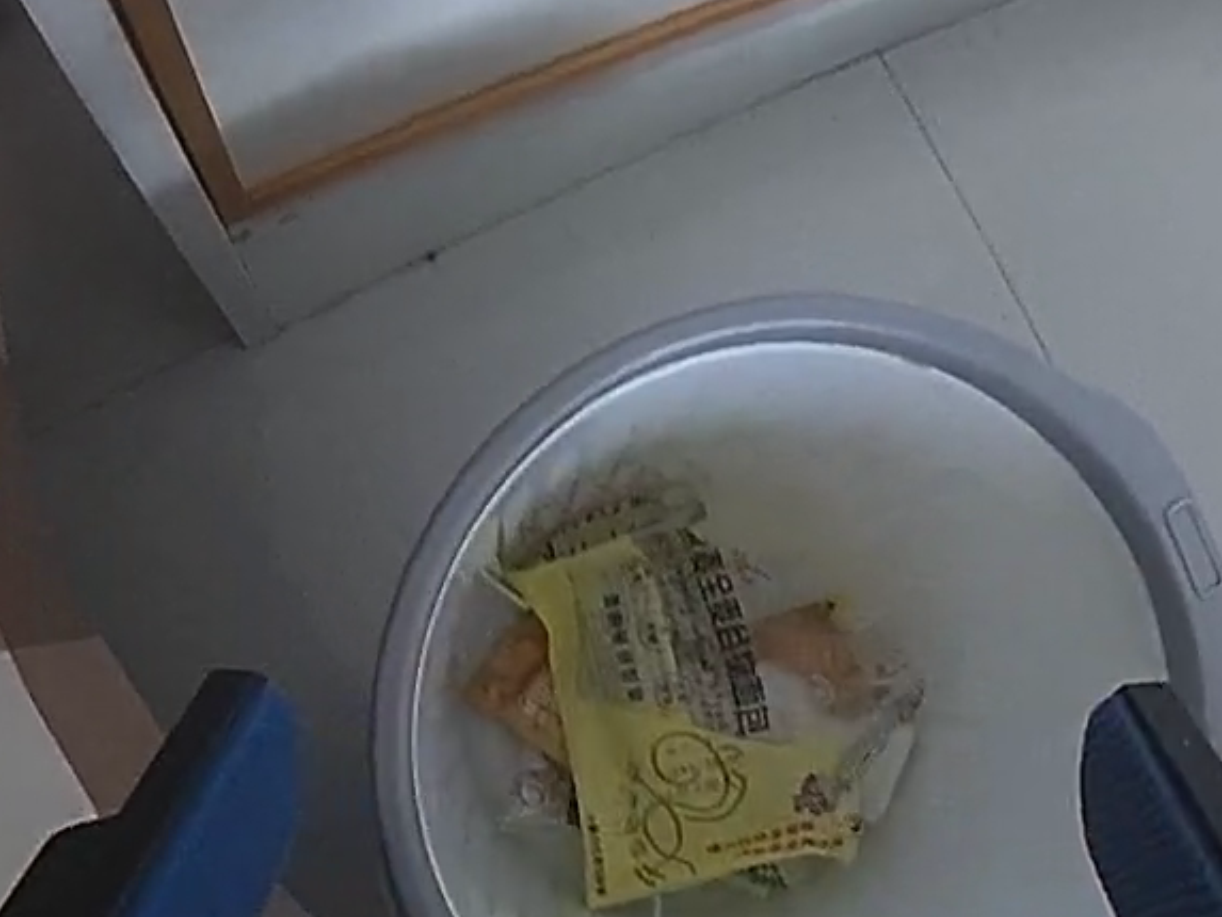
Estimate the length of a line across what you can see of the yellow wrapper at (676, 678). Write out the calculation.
Real size ~ 12.9 cm
Edges: (638, 534), (729, 876)
Apparent size = sqrt((729 - 638)**2 + (876 - 534)**2) = 354 px
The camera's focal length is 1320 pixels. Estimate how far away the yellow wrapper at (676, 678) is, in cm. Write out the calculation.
Distance from the camera = focal length * real size / apparent size = 1320 * 12.9 / 354 = 48.1 cm
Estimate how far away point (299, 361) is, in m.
0.520
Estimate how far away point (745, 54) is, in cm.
48.0
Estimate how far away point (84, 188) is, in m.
0.514
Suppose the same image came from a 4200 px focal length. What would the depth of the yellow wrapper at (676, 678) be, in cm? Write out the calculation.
Distance from the camera = focal length * real size / apparent size = 4200 * 12.9 / 354 = 153.1 cm
